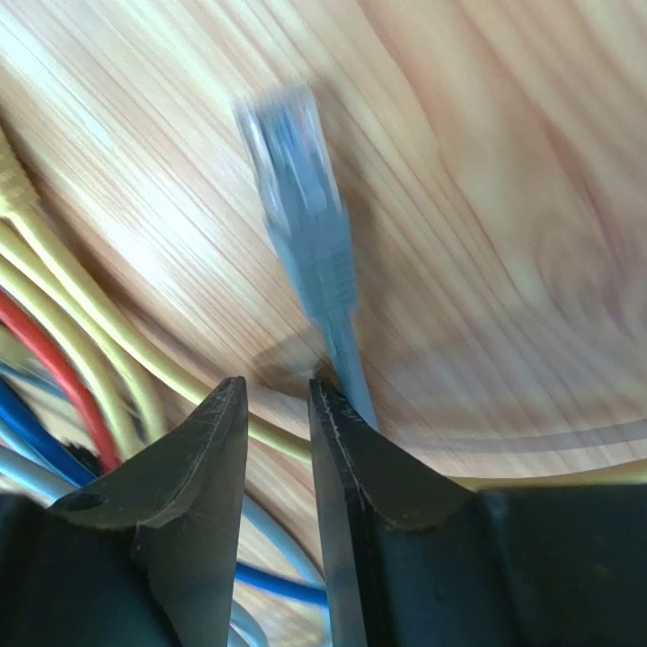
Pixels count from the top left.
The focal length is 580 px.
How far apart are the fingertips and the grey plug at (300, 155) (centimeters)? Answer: I estimate 6.8 cm.
